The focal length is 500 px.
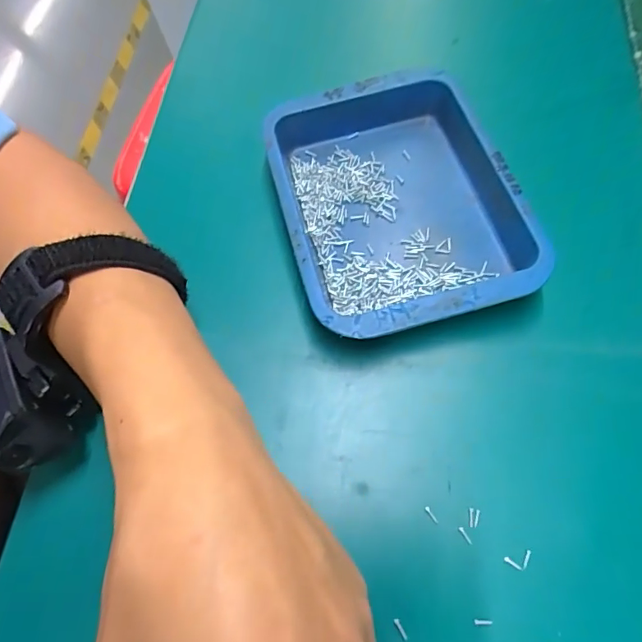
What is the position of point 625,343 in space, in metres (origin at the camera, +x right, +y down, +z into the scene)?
(0.148, 0.011, 0.241)

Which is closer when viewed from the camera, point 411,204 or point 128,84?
point 411,204

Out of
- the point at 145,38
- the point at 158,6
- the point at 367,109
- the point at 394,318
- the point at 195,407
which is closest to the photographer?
the point at 195,407

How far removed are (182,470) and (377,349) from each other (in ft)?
0.445

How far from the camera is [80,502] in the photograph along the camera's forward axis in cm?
23.2

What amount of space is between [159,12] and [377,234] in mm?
1043

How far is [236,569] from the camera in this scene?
0.133 m

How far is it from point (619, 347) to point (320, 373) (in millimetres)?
145

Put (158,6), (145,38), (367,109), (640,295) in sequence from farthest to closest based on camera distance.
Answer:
(145,38) → (158,6) → (367,109) → (640,295)

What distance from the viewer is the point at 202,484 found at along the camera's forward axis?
0.145m

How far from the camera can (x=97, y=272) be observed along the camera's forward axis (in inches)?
7.85

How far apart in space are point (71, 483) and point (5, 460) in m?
0.038

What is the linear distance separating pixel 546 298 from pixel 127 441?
0.682ft

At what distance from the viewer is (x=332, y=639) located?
0.443 ft

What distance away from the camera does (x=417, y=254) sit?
0.266 m

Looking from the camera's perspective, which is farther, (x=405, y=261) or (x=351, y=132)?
(x=351, y=132)

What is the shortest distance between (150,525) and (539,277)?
0.193m

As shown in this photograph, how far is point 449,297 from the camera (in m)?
0.232

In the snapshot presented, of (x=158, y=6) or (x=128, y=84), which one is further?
(x=128, y=84)

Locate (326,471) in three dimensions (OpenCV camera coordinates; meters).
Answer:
(0.002, 0.069, 0.227)

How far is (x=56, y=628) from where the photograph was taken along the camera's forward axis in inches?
8.55

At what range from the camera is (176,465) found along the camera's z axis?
14.7 cm

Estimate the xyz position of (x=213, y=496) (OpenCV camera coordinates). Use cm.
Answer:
(-3.1, 5.1, 14.3)
